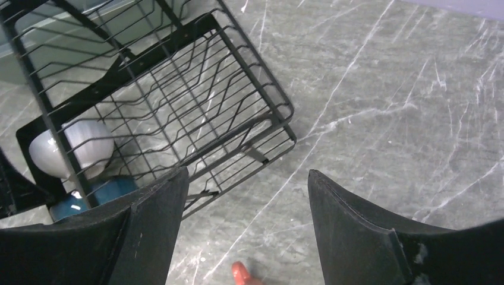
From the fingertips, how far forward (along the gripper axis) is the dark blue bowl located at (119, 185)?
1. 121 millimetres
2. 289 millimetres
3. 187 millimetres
1. 121 millimetres

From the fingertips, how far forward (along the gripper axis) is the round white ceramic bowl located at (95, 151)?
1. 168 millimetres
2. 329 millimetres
1. 168 millimetres

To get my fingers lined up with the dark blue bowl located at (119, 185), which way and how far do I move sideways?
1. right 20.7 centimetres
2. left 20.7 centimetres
2. left 20.7 centimetres

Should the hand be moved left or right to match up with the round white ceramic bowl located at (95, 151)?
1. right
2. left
2. left

